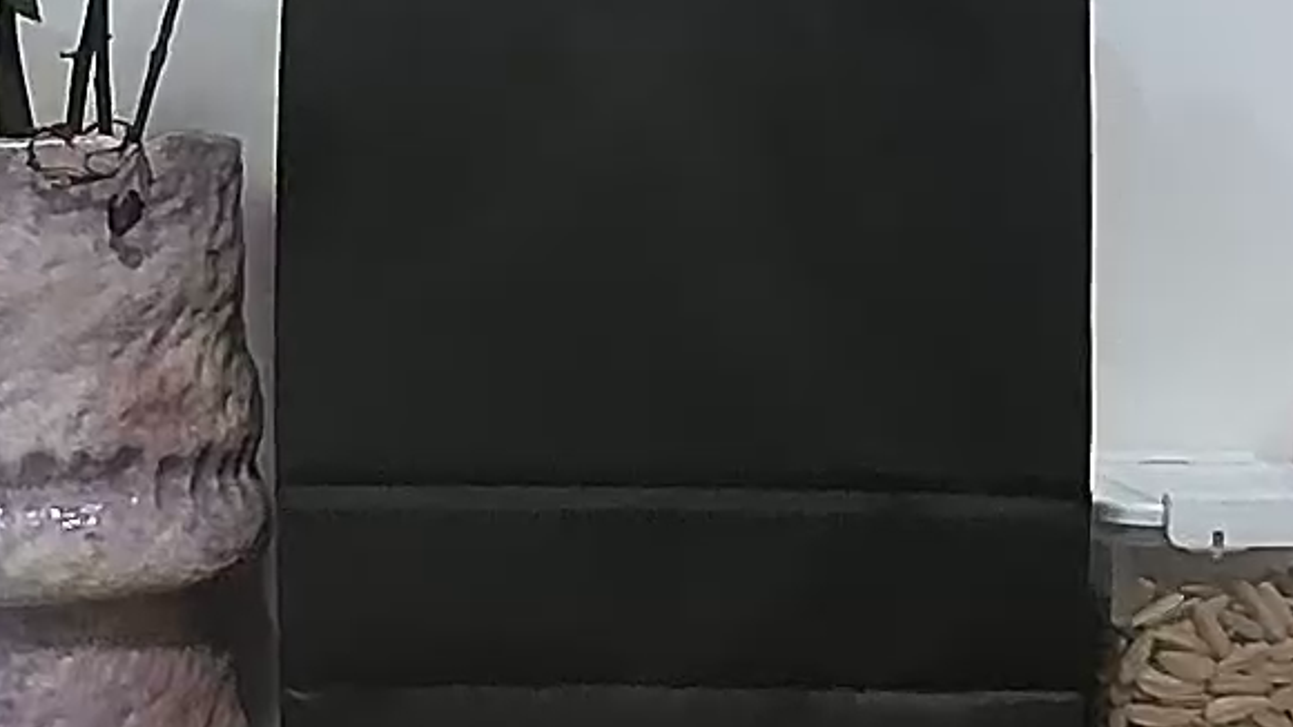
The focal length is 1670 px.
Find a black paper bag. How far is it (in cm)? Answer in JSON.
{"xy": [681, 186], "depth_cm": 49.4}
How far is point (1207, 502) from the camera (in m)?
0.498
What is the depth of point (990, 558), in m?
0.505
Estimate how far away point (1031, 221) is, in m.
0.484
